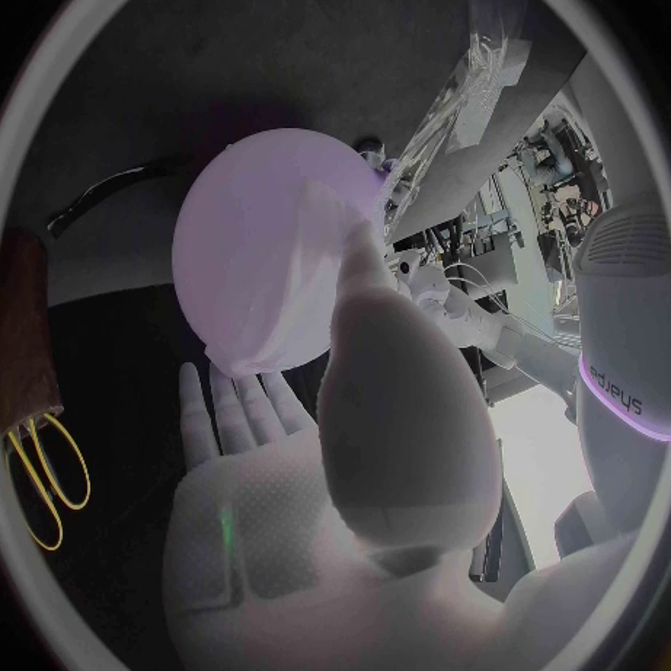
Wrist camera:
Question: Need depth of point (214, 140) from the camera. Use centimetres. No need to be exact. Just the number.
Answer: 10

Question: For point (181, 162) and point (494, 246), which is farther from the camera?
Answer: point (494, 246)

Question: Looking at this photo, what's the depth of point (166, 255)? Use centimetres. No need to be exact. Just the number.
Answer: 19

